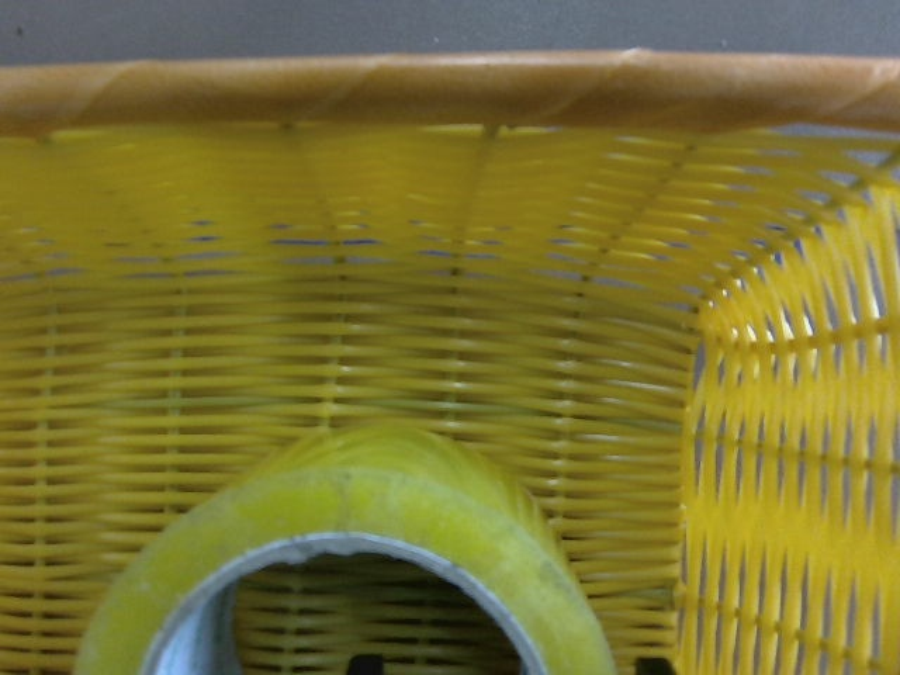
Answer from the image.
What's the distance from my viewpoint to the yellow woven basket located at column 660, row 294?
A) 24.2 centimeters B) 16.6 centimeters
B
